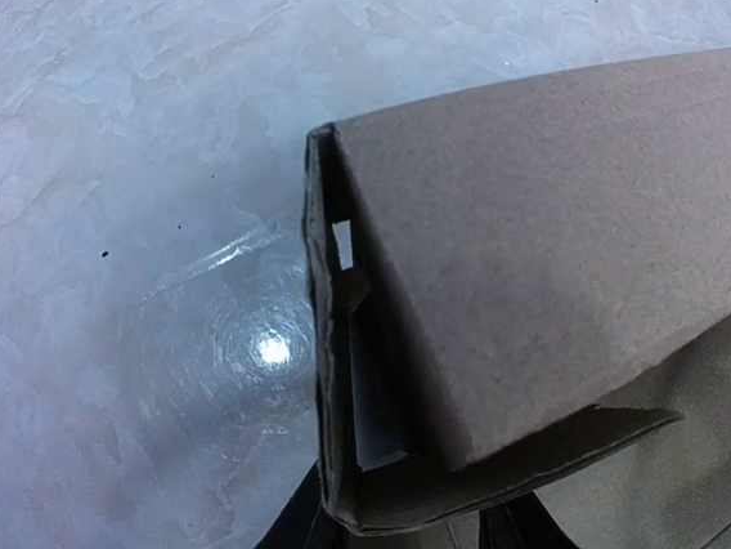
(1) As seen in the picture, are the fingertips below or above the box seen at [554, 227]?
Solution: below
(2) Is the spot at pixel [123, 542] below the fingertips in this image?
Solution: yes
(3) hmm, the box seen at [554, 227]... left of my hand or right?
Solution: right
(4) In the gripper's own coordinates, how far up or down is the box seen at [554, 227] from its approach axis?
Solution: 64 mm up
